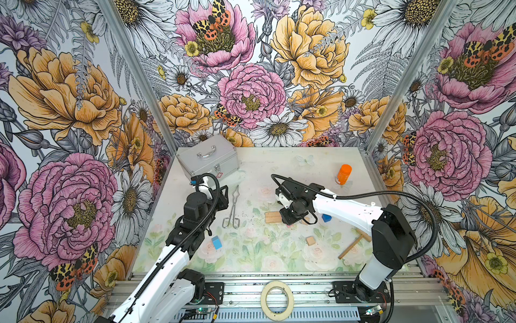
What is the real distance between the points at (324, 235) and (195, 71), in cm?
92.3
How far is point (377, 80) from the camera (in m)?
0.959
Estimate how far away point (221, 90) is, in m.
0.981
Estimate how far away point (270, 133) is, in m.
1.181
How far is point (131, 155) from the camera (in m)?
0.860
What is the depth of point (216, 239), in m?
0.864
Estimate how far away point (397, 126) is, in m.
1.029
